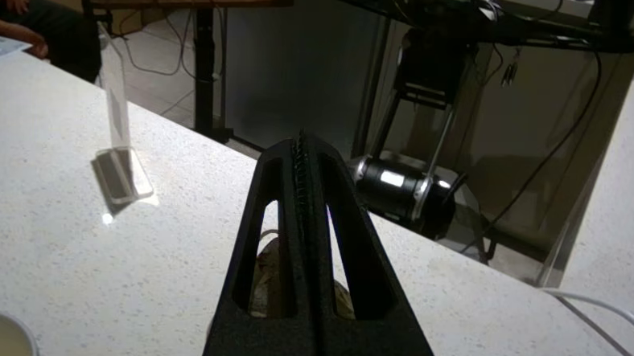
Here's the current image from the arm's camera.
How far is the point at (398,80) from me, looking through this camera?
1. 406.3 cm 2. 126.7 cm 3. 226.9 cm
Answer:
2
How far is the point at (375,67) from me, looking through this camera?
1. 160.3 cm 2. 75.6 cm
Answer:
1
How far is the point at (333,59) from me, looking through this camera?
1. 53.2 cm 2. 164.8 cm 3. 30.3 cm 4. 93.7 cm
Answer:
2
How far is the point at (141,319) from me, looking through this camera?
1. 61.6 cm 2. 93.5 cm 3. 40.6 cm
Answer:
3
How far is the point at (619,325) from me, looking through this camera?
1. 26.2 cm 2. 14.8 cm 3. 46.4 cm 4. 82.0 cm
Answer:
3
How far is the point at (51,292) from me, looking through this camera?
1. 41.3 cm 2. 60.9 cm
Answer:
1
